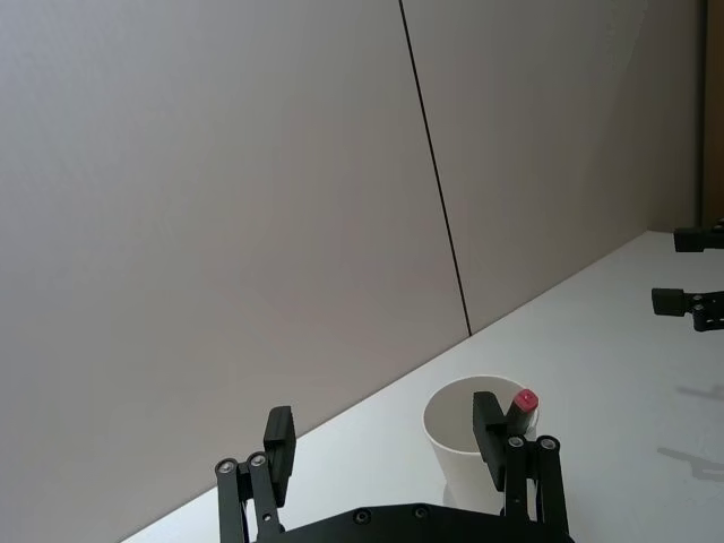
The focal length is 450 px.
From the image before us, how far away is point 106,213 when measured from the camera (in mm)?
436

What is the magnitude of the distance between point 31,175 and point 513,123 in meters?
0.608

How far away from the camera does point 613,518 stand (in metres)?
0.388

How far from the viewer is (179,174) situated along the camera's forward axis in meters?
0.460

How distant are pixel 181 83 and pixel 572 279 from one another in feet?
2.100

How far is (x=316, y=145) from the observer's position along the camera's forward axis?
0.525 metres

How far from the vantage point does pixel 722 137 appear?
0.813 m

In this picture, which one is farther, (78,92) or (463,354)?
(463,354)

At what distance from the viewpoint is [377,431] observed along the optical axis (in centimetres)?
52.5

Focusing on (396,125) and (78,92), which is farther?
(396,125)

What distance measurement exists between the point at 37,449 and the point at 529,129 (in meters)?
0.759

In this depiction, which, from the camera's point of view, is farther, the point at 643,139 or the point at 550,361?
the point at 643,139

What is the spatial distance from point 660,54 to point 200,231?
83.9cm

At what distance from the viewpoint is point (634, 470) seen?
1.405 ft

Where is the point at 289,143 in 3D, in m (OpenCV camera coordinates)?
(-0.082, -0.149, 0.508)

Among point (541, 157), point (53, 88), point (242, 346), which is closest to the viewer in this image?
point (53, 88)

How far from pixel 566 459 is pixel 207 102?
0.519 metres

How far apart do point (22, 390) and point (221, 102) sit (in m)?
0.353

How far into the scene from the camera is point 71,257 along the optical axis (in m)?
0.431

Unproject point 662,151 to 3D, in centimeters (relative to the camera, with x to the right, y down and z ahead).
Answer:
(59.0, -24.0, 86.2)

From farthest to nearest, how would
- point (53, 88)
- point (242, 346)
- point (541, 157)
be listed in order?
1. point (541, 157)
2. point (242, 346)
3. point (53, 88)

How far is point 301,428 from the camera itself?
0.611m

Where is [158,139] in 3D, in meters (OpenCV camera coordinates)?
(-0.202, -0.134, 0.442)
